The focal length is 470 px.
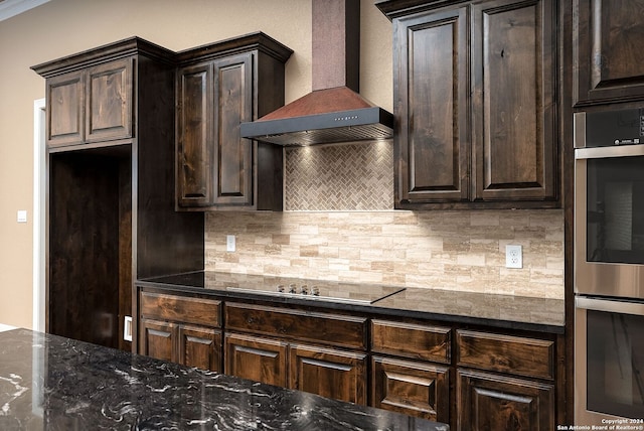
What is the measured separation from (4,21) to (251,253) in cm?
396

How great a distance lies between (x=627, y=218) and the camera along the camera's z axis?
1830 mm

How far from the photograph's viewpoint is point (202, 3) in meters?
3.80

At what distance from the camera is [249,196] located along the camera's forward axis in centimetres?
316

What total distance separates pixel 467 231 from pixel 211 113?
189 centimetres

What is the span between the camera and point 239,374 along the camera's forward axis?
2.72 m

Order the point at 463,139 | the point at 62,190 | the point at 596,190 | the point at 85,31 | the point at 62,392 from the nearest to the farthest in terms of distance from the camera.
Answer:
the point at 62,392 < the point at 596,190 < the point at 463,139 < the point at 62,190 < the point at 85,31

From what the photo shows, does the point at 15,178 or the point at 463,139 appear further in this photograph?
the point at 15,178

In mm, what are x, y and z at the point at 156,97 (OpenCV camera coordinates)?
(-1175, -839, 3354)

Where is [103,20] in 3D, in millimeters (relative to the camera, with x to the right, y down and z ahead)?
(-2027, -1803, 4375)

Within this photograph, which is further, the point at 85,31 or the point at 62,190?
the point at 85,31

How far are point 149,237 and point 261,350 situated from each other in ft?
4.10

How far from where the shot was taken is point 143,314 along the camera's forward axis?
318 centimetres

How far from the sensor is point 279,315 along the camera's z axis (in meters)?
2.57

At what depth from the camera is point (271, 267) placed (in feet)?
11.3

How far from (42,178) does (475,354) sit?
435 centimetres

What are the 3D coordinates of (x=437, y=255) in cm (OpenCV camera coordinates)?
(69, 24, 284)

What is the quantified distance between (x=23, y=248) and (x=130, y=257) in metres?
1.47

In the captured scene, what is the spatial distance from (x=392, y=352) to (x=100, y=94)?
268 centimetres

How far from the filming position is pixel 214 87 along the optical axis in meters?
3.29

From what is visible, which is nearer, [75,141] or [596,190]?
[596,190]

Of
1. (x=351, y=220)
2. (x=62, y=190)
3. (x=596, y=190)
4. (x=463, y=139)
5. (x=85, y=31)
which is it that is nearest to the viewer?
(x=596, y=190)

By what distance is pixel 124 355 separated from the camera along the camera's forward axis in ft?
4.51
